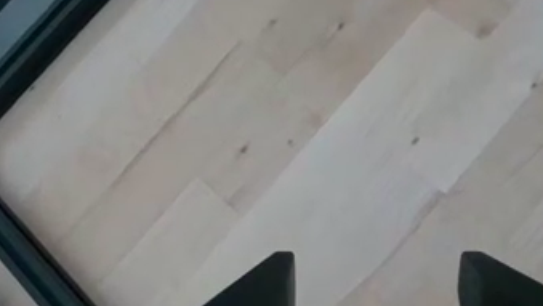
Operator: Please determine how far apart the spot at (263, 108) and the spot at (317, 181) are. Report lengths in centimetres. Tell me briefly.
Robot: The spot at (263, 108) and the spot at (317, 181) are 7 centimetres apart.
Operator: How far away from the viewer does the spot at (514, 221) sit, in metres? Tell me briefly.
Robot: The distance between the lens and the spot at (514, 221) is 0.30 metres.
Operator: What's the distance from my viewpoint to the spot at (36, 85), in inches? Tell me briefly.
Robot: From the lens, the spot at (36, 85) is about 17 inches away.
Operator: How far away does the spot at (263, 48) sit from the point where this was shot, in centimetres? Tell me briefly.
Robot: From the lens, the spot at (263, 48) is about 38 centimetres away.
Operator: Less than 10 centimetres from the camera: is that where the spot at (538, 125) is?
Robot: no
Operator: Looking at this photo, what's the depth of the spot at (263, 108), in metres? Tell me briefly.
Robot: Measured from the camera, the spot at (263, 108) is 0.37 metres away.
